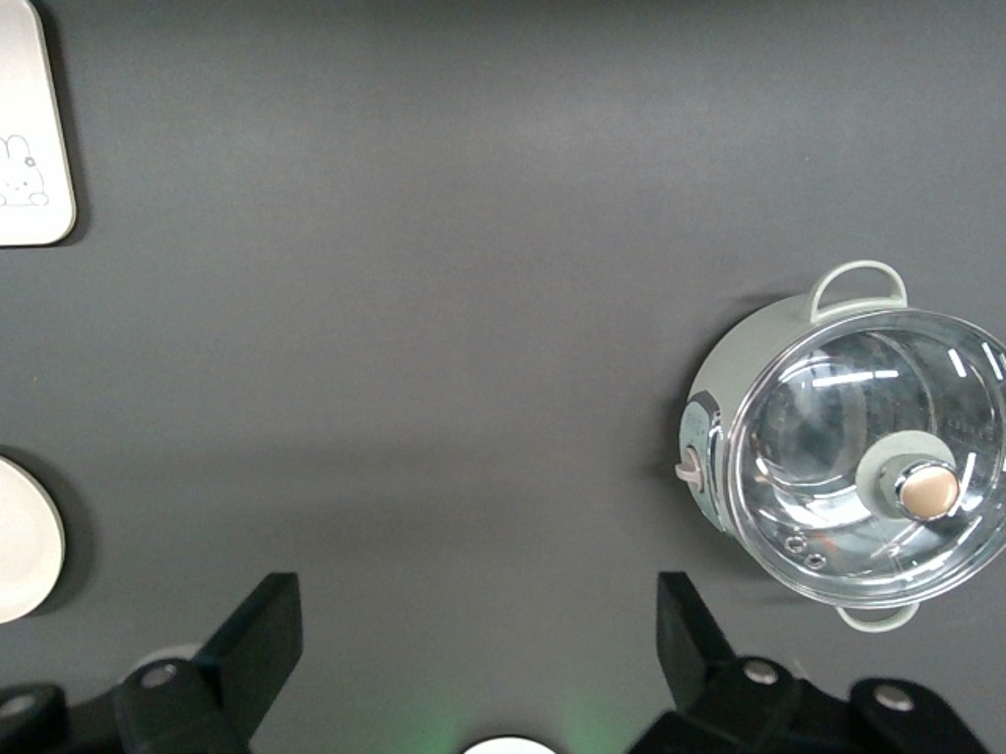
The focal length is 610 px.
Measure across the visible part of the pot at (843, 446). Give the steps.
True size ≈ 23.5 cm
Edges: (772, 574), (948, 315)
Apparent size = sqrt((948 - 772)^2 + (574 - 315)^2) = 313 px
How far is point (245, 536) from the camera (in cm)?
63.0
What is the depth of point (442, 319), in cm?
58.0
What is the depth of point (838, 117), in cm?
53.6
